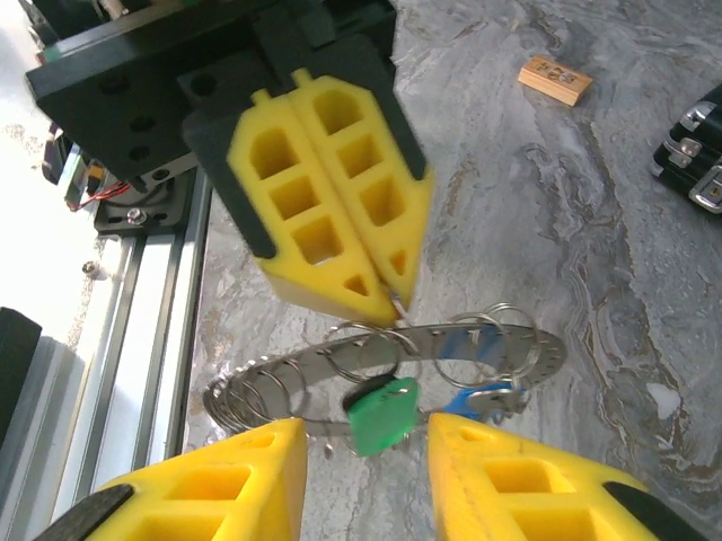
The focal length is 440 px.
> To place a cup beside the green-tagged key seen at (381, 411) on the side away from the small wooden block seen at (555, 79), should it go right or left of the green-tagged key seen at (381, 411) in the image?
left
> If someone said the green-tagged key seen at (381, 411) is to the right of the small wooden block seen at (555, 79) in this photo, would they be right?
no
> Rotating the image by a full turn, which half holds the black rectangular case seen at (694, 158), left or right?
right
